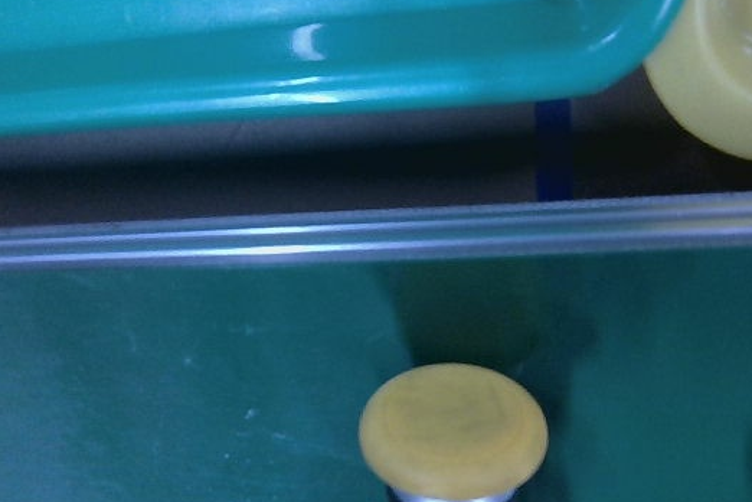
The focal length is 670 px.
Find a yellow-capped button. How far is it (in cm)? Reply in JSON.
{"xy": [453, 432], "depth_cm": 13.3}
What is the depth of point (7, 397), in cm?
17.9
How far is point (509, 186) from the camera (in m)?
0.201
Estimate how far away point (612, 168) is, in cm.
19.4
